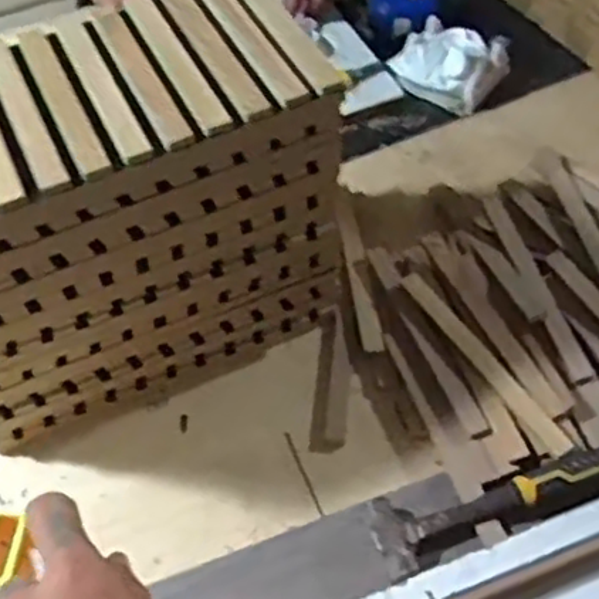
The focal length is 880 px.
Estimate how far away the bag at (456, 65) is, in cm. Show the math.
Edge pixels: (405, 39), (498, 84)
Physical size ≈ 13.0 cm
Apparent size = √((498 − 405)² + (84 − 39)²) = 103 px
Distance from the camera = focal length × physical size / apparent size = 880 × 13.0 / 103 = 111.1 cm
